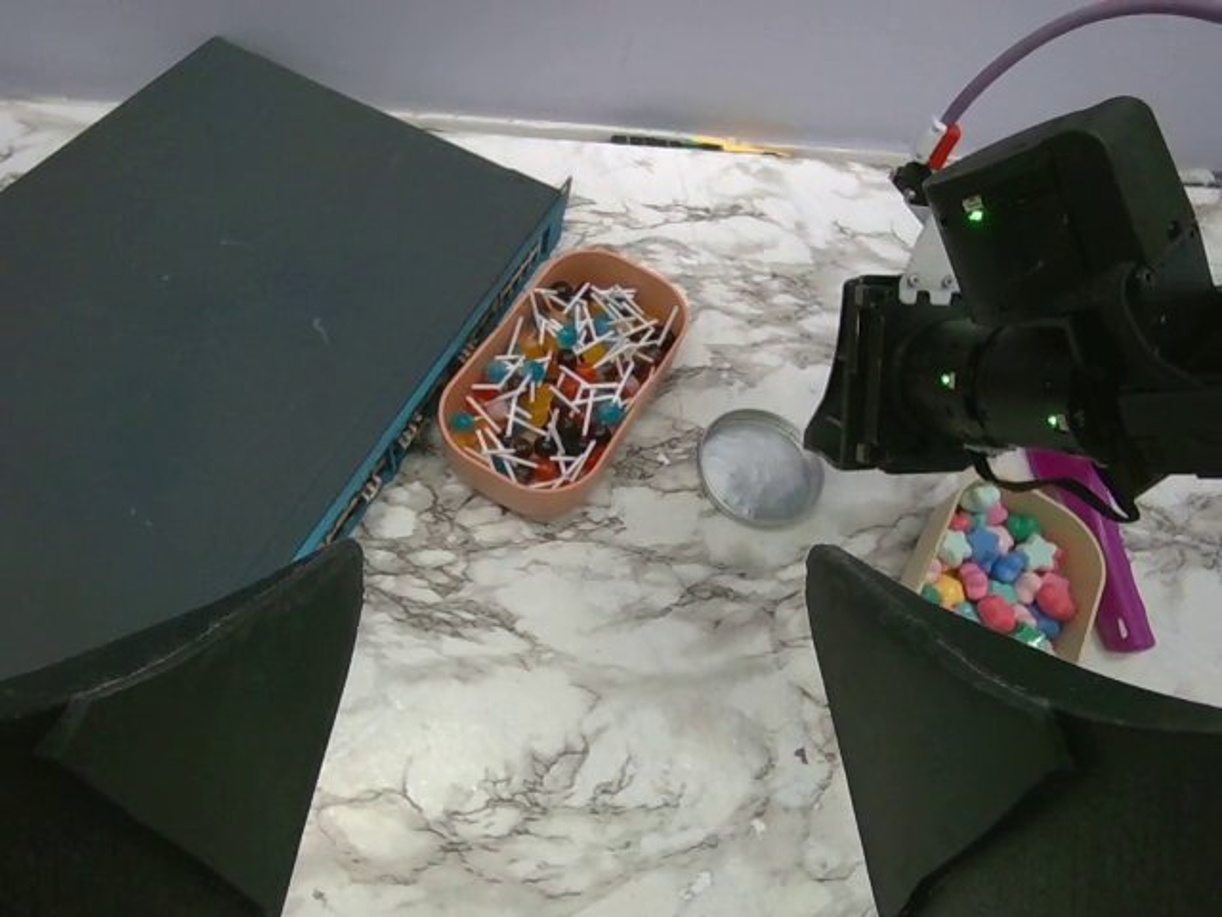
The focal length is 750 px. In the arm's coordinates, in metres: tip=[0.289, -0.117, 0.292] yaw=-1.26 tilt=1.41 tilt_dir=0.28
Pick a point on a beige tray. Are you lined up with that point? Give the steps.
Beige tray: pixel (1083, 568)
Going straight down, the gripper lands at: (506, 774)
Error right in the picture ≈ 0.351 m
Error up in the picture ≈ 0.126 m
Picture right, in the arm's axes = (cos(yaw), sin(yaw)) = (cos(-1.26), sin(-1.26)) = (0.306, -0.952)
Picture up, in the arm's axes = (-sin(yaw), cos(yaw)) = (0.952, 0.306)
Move = error right × picture right + error up × picture up = 0.351 × (0.306, -0.952) + 0.126 × (0.952, 0.306) = (0.227, -0.296) m
New position = tip + move = (0.289, -0.117) + (0.227, -0.296) = (0.516, -0.413) m
Length of the move = √(0.227² + (-0.296)²) = 0.373 m
Lined up (within 0.02 m)? 0.373 ≥ 0.02, so no
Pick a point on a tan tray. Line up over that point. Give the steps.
Tan tray: pixel (600, 268)
Going straight down, the gripper lands at: (506, 774)
Error right in the picture ≈ 0.037 m
Error up in the picture ≈ 0.322 m
Picture right, in the arm's axes = (cos(yaw), sin(yaw)) = (cos(-1.26), sin(-1.26)) = (0.306, -0.952)
Picture up, in the arm's axes = (-sin(yaw), cos(yaw)) = (0.952, 0.306)
Move = error right × picture right + error up × picture up = 0.037 × (0.306, -0.952) + 0.322 × (0.952, 0.306) = (0.318, 0.063) m
New position = tip + move = (0.289, -0.117) + (0.318, 0.063) = (0.607, -0.054) m
Length of the move = √(0.318² + 0.063²) = 0.324 m
Lined up to begin with (within 0.02 m)? 0.324 ≥ 0.02, so no
